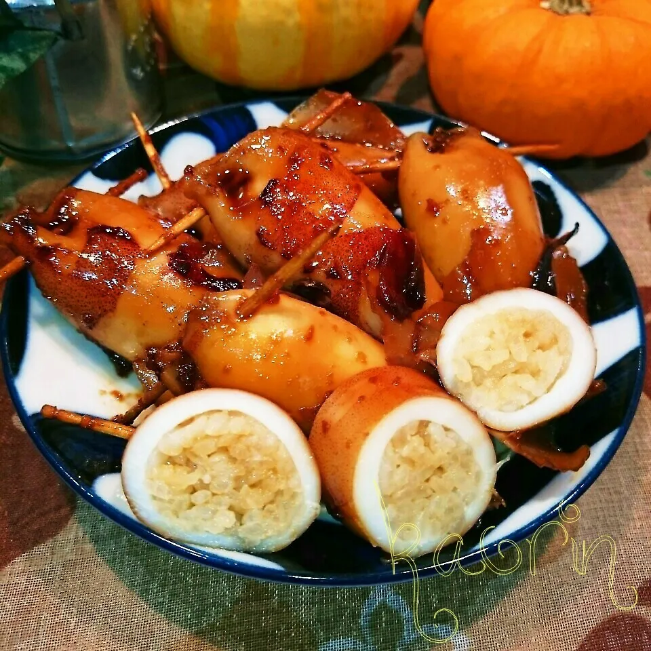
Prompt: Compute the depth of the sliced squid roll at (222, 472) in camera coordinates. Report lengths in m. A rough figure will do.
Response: Roughly 0.22 m

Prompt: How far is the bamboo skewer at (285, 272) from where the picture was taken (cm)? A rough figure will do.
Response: Roughly 24 cm

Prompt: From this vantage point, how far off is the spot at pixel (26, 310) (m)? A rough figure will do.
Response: Roughly 0.27 m

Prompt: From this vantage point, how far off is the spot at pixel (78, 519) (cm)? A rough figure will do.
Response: Roughly 26 cm

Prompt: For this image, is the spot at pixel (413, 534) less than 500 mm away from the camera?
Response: Yes

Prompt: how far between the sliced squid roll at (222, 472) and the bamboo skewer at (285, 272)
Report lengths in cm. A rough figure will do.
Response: Roughly 5 cm

